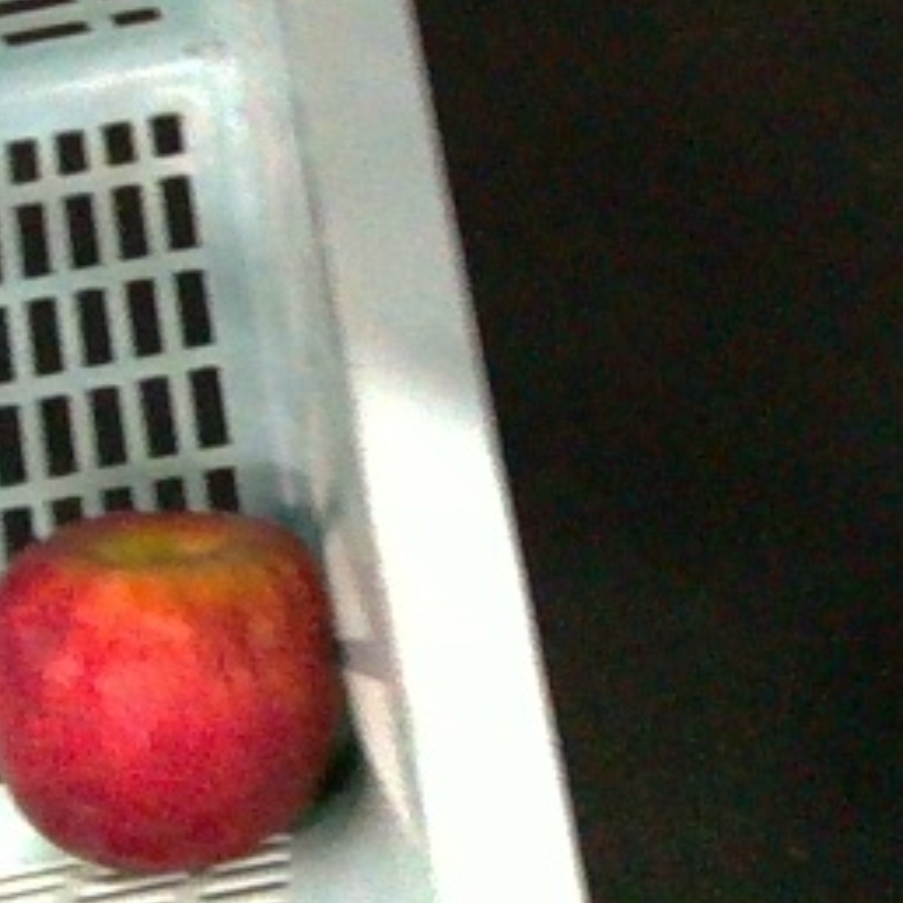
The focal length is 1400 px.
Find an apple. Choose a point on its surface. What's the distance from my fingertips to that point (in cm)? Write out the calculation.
Where the fingertips would meet: at (544, 620), depth ≈ 10.0 cm
Apple: at (159, 642), depth ≈ 27.7 cm
Forward = object depth - fingertip depth = 27.7 - 10.0 = 17.7 cm
Right of the fingertips ≈ -6.3 cm
Down from the fingertips ≈ 4.4 cm
Distance = √(forward² + right² + down²) = √(17.7² + (-6.3)² + 4.4²) = 19.3 cm
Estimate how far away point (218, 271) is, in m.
0.37
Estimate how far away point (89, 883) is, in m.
0.30
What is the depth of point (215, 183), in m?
0.38
